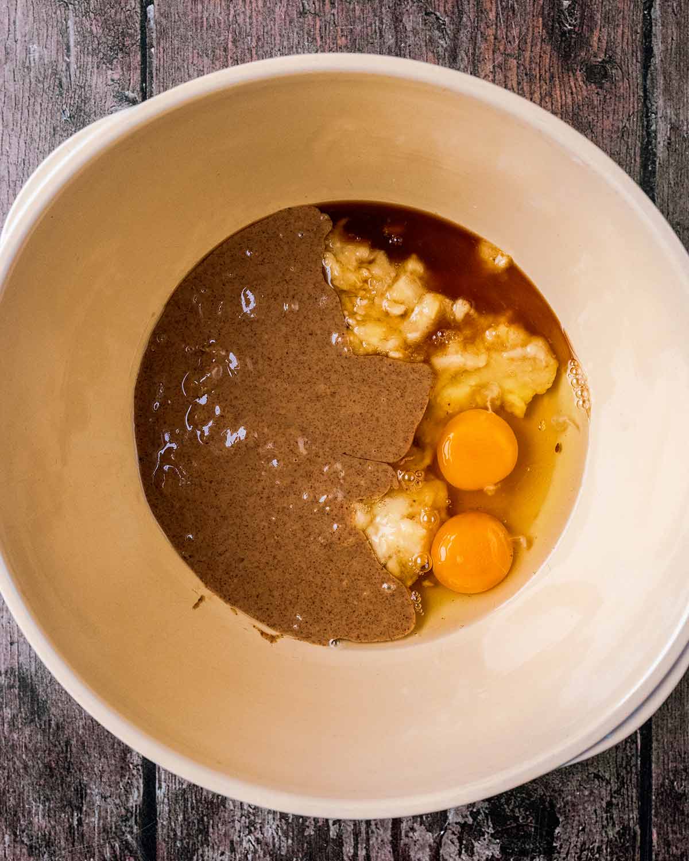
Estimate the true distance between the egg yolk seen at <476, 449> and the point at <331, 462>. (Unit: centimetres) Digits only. 6.7
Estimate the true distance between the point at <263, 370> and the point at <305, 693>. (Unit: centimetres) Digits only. 14.5
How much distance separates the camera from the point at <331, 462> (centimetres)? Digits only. 48.8
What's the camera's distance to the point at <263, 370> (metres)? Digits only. 0.485
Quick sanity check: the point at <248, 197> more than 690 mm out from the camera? No
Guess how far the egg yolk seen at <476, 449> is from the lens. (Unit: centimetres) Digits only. 48.6
